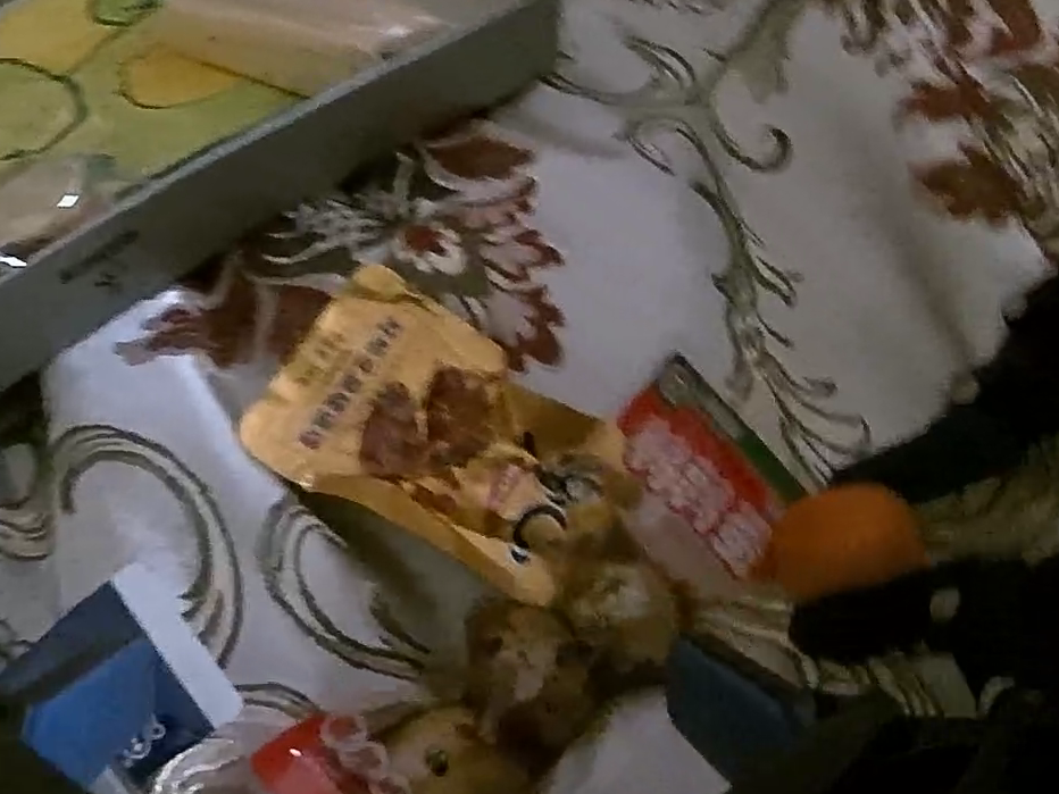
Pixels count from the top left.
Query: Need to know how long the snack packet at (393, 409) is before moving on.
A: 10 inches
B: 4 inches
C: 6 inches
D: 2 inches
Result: B
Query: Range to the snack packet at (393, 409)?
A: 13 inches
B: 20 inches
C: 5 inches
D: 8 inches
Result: D
